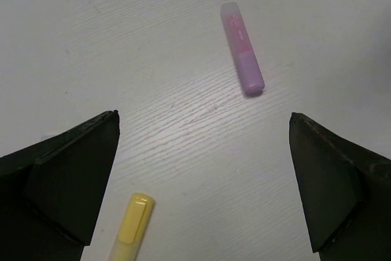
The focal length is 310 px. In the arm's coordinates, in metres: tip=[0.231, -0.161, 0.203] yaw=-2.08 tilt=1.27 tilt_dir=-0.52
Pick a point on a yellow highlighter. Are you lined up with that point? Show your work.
Yellow highlighter: at (130, 227)
Spot straight below the gripper: (203, 168)
Gap right in the picture ≈ -0.069 m
Gap up in the picture ≈ -0.058 m
Picture right, in the arm's axes = (cos(yaw), sin(yaw)) = (cos(-2.08), sin(-2.08)) = (-0.487, -0.873)
Picture up, in the arm's axes = (-sin(yaw), cos(yaw)) = (0.873, -0.487)
Move = gap right · picture right + gap up · picture up = -0.069 · (-0.487, -0.873) + (-0.058) · (0.873, -0.487) = (-0.017, 0.088) m
New position = tip + move = (0.231, -0.161) + (-0.017, 0.088) = (0.214, -0.073) m
Length of the move = √((-0.017)² + 0.088²) = 0.090 m
Lined up (within 0.02 m)? 0.090 ≥ 0.02, so no
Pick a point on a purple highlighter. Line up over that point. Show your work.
Purple highlighter: at (242, 47)
Spot straight below the gripper: (203, 168)
Gap right in the picture ≈ 0.044 m
Gap up in the picture ≈ 0.133 m
Picture right, in the arm's axes = (cos(yaw), sin(yaw)) = (cos(-2.08), sin(-2.08)) = (-0.487, -0.873)
Picture up, in the arm's axes = (-sin(yaw), cos(yaw)) = (0.873, -0.487)
Move = gap right · picture right + gap up · picture up = 0.044 · (-0.487, -0.873) + 0.133 · (0.873, -0.487) = (0.095, -0.103) m
New position = tip + move = (0.231, -0.161) + (0.095, -0.103) = (0.326, -0.264) m
Length of the move = √(0.095² + (-0.103)²) = 0.140 m
Lined up before moving (within 0.02 m)? 0.140 ≥ 0.02, so no
